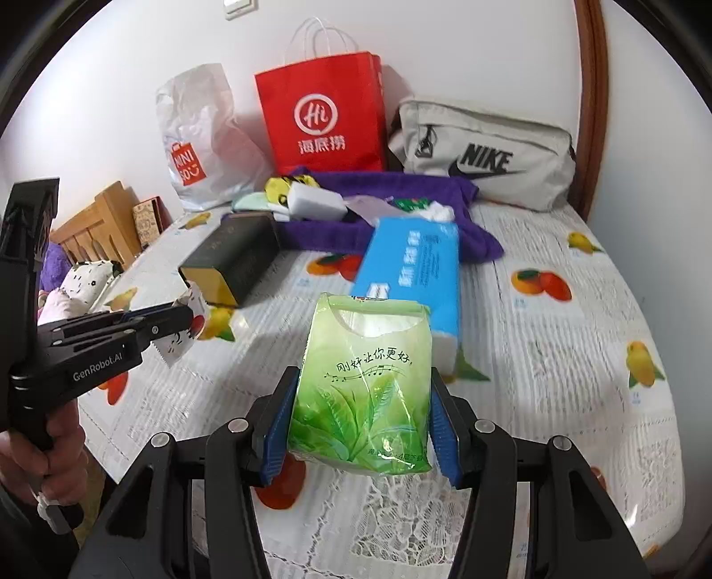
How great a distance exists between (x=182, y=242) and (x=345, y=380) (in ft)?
1.679

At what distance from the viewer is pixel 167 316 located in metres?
0.153

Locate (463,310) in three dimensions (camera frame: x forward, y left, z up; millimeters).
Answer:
(261, -101, -8)

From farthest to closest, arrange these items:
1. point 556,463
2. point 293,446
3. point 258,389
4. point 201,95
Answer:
point 201,95 → point 258,389 → point 293,446 → point 556,463

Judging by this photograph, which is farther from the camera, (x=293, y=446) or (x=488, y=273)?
(x=488, y=273)

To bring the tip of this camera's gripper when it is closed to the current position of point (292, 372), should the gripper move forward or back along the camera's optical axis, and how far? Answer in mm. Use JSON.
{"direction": "back", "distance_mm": 23}

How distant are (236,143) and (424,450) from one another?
59.2cm

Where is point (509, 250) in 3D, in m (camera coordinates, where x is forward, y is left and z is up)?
(0.324, -0.198, 0.070)

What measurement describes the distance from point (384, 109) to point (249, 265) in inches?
17.22

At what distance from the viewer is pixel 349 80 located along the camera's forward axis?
37.1 cm

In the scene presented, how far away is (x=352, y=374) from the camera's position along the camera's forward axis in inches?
4.02

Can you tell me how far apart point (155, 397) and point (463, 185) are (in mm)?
521

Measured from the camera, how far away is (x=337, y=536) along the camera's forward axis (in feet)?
0.431

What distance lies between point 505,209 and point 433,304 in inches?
13.19

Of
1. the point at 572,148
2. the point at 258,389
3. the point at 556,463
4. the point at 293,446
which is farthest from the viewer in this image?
the point at 572,148

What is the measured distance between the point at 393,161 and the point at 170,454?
585mm

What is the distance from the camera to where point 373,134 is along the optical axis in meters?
0.444

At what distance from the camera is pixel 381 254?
244 mm

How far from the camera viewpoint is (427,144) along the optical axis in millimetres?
418

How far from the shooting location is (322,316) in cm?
11.9

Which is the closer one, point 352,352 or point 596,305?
point 352,352

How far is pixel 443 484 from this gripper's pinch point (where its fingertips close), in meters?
0.105

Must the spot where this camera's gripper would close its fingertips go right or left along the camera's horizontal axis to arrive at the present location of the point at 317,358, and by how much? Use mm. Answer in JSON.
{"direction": "left", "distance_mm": 19}

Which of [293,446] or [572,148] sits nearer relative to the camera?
[293,446]

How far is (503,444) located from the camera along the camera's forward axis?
6.4 cm

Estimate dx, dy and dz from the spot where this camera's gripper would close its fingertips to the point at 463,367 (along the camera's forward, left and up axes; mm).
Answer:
(88, -85, -19)

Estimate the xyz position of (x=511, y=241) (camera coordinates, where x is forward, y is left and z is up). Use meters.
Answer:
(0.342, -0.213, 0.088)
